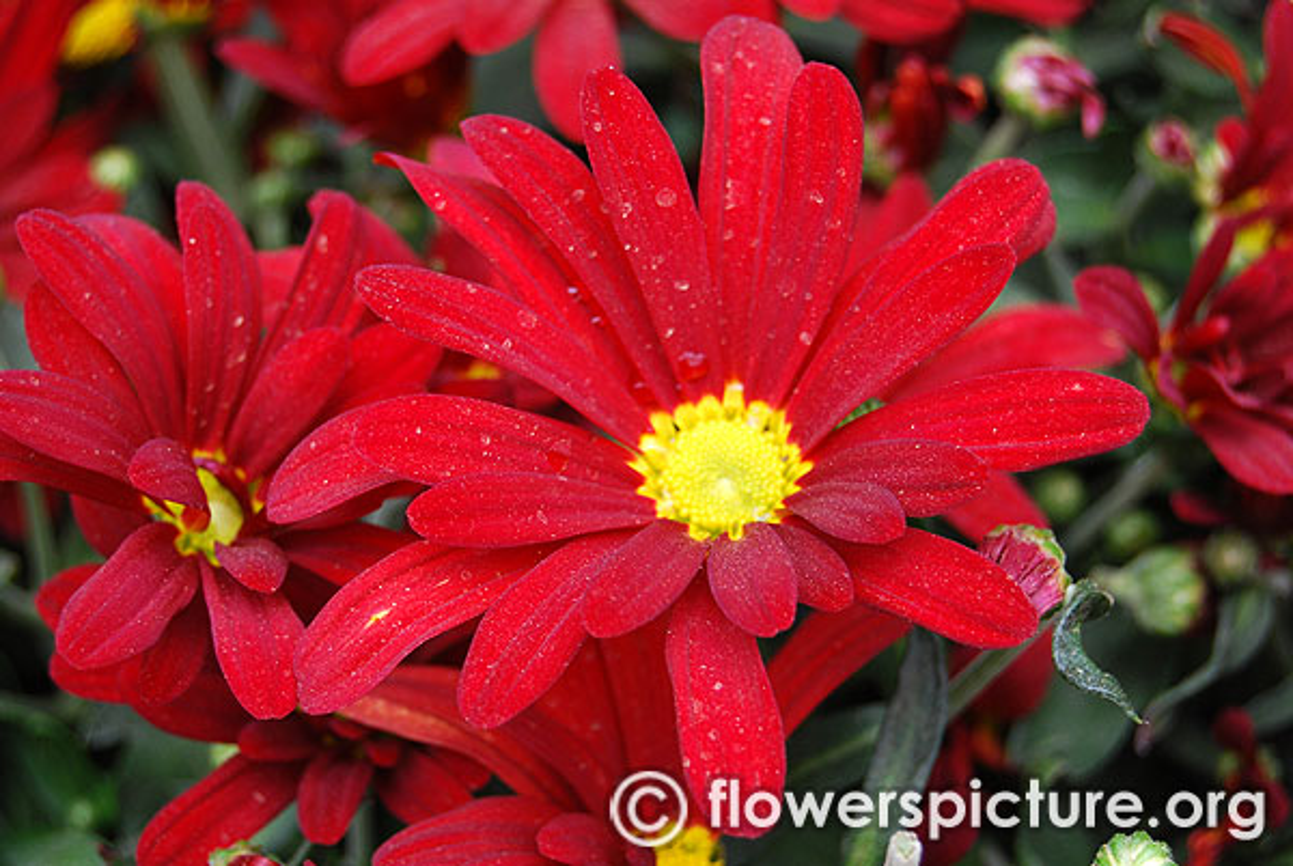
- How broad is the red petal at (746, 156) (cm)? Digits only.
= 0.9
- Let me know the length of the red petal at (746, 156). In cm, please. Digits only.
= 2.6
- Jaw opening for the yellow disc floret at (720, 464) (cm)? Digits only.
= 1.3
- Quick question, how long is the narrow red petal at (807, 231) (cm)? Digits only.
= 2.5
